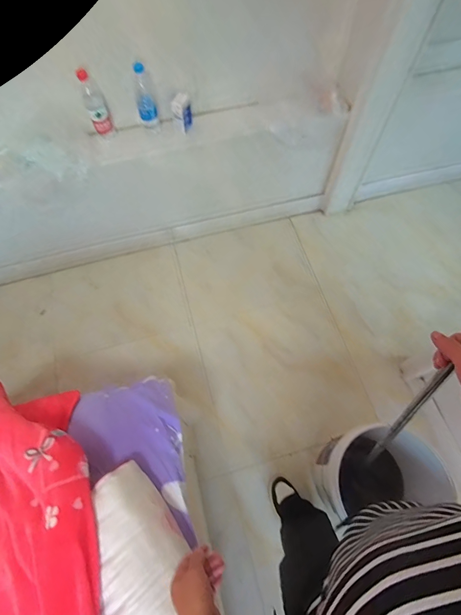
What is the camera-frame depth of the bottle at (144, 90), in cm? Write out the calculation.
Opposite edges: (138, 61), (151, 127)
Physical size across the line of sight ~ 22.5 cm
Apparent size = sqrt((151 - 138)**2 + (127 - 61)**2) = 67 px
Focal length ~ 320 px
Distance = focal length * physical size / apparent size = 320 * 22.5 / 67 = 107.5 cm
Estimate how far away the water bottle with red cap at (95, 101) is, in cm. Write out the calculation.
Opposite edges: (81, 67), (108, 135)
Physical size across the line of sight ~ 24.3 cm
Apparent size = sqrt((108 - 81)**2 + (135 - 67)**2) = 73 px
Distance = focal length * physical size / apparent size = 320 * 24.3 / 73 = 106.5 cm
